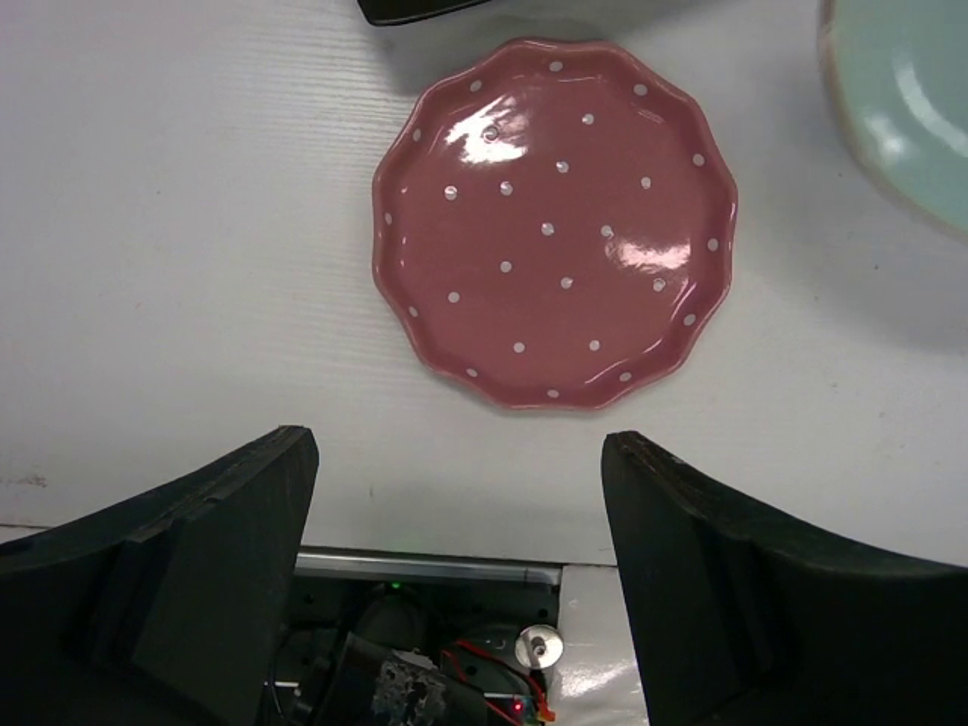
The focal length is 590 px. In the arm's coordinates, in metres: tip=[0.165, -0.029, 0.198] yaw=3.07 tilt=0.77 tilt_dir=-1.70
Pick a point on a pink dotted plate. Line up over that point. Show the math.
Pink dotted plate: pixel (555, 189)
Where the gripper would land: (452, 368)
Gap right in the image ≈ 0.055 m
Gap up in the image ≈ 0.095 m
Image right, in the arm's axes = (cos(yaw), sin(yaw)) = (cos(3.07), sin(3.07)) = (-0.997, 0.072)
Image up, in the arm's axes = (-sin(yaw), cos(yaw)) = (-0.072, -0.997)
Move = gap right * image right + gap up * image up = 0.055 * (-0.997, 0.072) + 0.095 * (-0.072, -0.997) = (-0.062, -0.091) m
New position = tip + move = (0.165, -0.029) + (-0.062, -0.091) = (0.103, -0.120) m
Length of the move = sqrt((-0.062)^2 + (-0.091)^2) = 0.110 m
Already lined up (within 0.02 m)? 0.110 >= 0.02, so no
